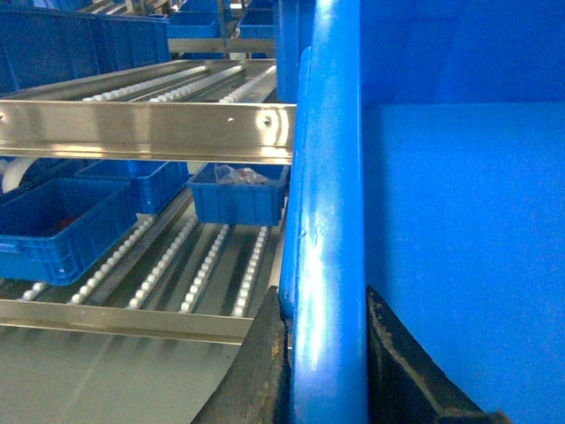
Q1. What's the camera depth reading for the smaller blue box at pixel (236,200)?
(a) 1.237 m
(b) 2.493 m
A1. (a) 1.237 m

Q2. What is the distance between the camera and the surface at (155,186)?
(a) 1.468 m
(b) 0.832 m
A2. (a) 1.468 m

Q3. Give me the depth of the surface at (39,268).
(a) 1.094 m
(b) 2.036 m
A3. (a) 1.094 m

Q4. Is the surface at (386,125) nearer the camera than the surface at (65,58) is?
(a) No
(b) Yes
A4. (b) Yes

